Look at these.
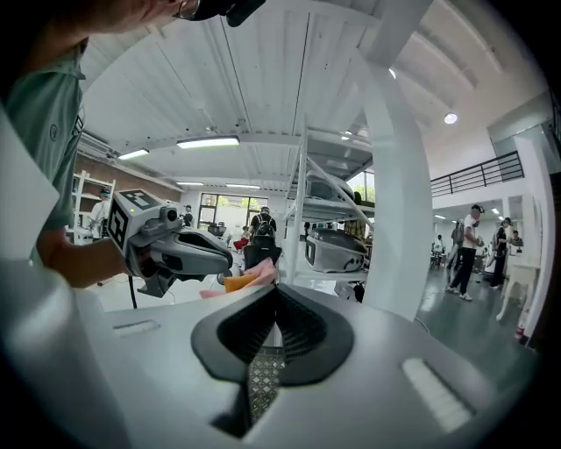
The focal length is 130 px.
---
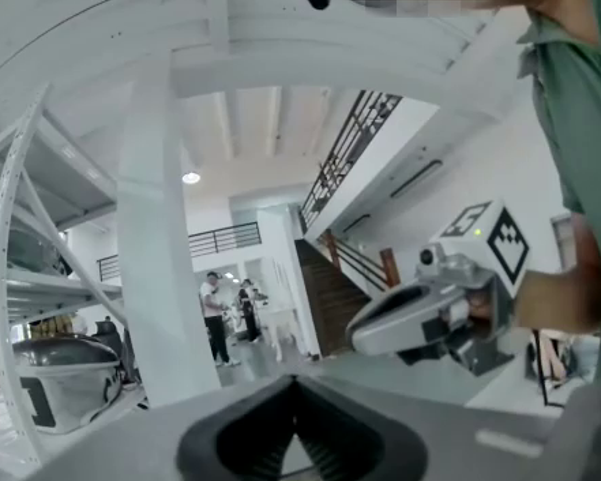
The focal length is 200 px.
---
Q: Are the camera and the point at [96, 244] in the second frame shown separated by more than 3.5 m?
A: Yes
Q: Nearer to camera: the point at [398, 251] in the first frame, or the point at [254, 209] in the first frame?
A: The point at [398, 251] in the first frame
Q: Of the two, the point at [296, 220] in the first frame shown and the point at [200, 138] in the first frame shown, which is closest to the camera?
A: The point at [296, 220] in the first frame shown
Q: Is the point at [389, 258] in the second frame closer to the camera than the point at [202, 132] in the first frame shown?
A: No
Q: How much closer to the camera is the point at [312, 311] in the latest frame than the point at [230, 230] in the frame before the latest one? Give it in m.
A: 2.59 m
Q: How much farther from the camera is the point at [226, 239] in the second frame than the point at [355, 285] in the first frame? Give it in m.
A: 5.77 m
